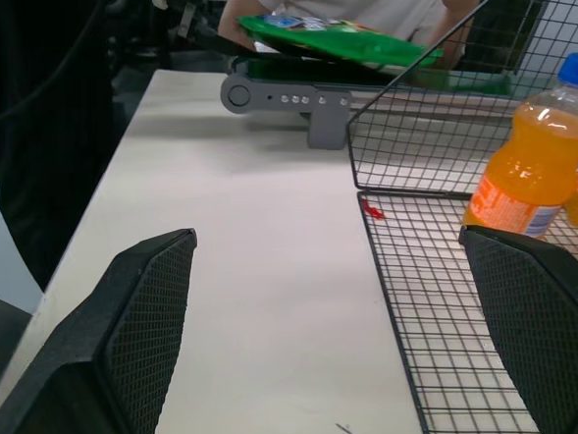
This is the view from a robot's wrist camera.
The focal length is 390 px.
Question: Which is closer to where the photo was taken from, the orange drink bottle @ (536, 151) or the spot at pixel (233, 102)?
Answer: the orange drink bottle @ (536, 151)

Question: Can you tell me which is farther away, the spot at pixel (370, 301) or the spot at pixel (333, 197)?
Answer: the spot at pixel (333, 197)

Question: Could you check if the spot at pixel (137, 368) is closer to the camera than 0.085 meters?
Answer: yes

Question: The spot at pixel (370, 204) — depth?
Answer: 0.367 meters

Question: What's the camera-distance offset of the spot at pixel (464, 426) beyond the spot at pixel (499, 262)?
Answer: 0.121 meters

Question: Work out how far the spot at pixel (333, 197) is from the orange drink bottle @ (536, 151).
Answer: 0.170 meters

